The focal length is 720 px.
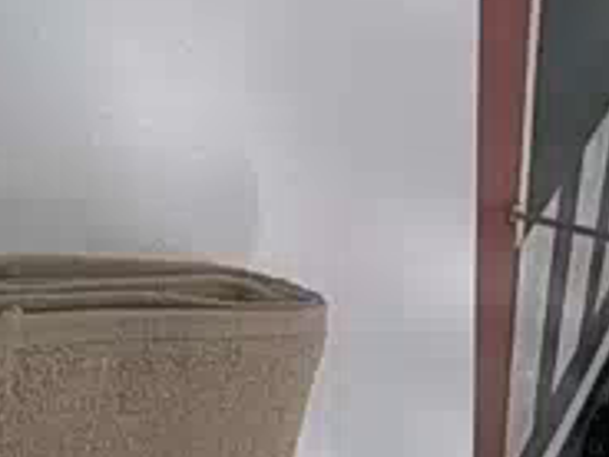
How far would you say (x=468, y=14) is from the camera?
1.496ft

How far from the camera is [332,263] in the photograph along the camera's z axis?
1.291 feet

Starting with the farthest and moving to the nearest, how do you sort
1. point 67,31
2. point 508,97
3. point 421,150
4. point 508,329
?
1. point 508,329
2. point 508,97
3. point 421,150
4. point 67,31

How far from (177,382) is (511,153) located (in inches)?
123.41

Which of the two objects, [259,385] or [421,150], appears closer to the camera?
[259,385]

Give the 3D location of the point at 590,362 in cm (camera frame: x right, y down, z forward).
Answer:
(236.7, 113.6, 630.6)

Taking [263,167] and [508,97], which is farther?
[508,97]

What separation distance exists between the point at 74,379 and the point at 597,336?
6580 millimetres

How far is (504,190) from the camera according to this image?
3273 millimetres

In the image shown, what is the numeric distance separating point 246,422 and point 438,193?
26.2 centimetres

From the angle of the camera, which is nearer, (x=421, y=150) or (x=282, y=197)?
(x=282, y=197)

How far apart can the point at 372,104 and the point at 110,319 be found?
0.212 metres

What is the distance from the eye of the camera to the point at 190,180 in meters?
0.276

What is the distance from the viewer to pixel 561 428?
19.773 ft

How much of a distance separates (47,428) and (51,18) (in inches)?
4.84

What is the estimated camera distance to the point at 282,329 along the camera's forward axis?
0.277m

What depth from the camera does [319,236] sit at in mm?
372

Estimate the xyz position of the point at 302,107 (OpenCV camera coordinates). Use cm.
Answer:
(-0.2, -5.4, 33.0)

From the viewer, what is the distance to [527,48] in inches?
120.29

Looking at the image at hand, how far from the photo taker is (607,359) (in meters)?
7.041

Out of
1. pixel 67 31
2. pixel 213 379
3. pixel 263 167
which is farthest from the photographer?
pixel 263 167

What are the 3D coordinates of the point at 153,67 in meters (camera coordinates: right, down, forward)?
(-0.052, -0.055, 0.246)

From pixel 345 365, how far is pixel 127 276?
0.226m
